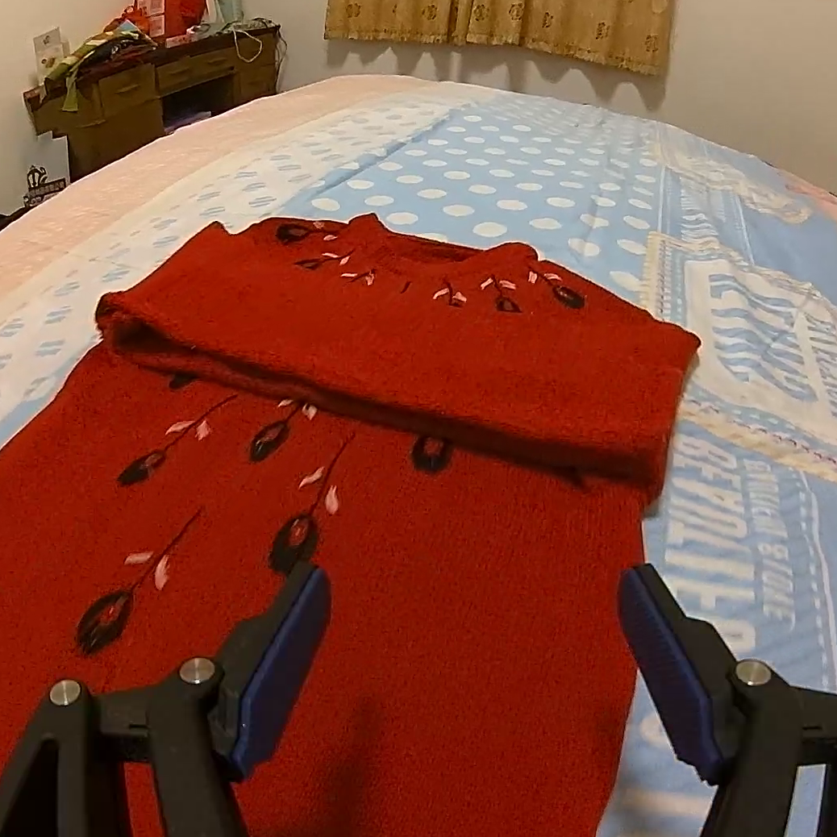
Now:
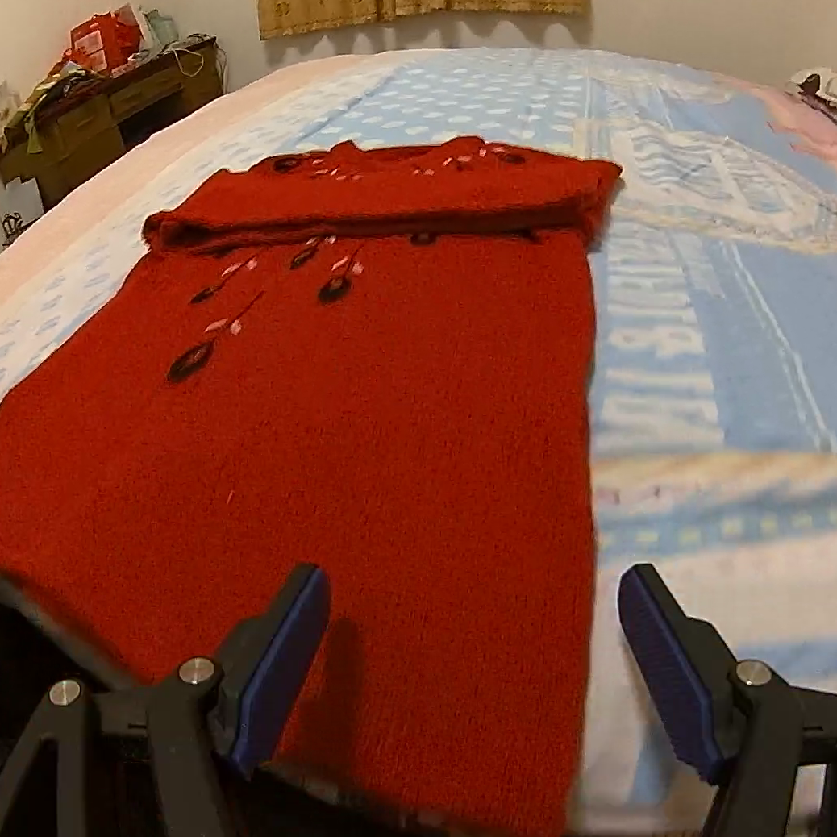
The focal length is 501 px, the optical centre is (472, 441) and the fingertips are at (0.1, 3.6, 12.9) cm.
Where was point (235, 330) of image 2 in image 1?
[159, 579]
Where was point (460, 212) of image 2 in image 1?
[487, 426]
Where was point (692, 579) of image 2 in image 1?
out of view
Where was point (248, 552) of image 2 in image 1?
out of view
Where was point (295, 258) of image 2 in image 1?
[259, 438]
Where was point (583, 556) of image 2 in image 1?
out of view
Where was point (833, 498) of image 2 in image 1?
out of view
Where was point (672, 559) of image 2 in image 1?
out of view
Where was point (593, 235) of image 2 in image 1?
[654, 488]
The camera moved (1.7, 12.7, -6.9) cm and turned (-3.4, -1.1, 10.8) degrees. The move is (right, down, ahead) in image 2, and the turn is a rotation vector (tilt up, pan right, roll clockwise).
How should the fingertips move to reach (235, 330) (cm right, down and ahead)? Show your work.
In image 1: (159, 579)
Lens distortion: too large to triangulate
Depth by eye ≈ 24.2 cm
Right of the camera ≈ -12.7 cm
Down from the camera ≈ -6.0 cm
From the fingertips = (right, down, depth) - fingertips = (-12.7, -6.0, 24.2) - (0.1, 3.6, 12.9) = (-12.8, -9.6, 11.3) cm
Between the fingers? no
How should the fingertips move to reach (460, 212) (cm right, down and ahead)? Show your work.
In image 1: (487, 426)
Lens distortion: too large to triangulate
Depth by eye ≈ 30.5 cm
Right of the camera ≈ -0.8 cm
Down from the camera ≈ -15.1 cm
From the fingertips = (right, down, depth) - fingertips = (-0.8, -15.1, 30.5) - (0.1, 3.6, 12.9) = (-0.9, -18.7, 17.6) cm
Between the fingers? no
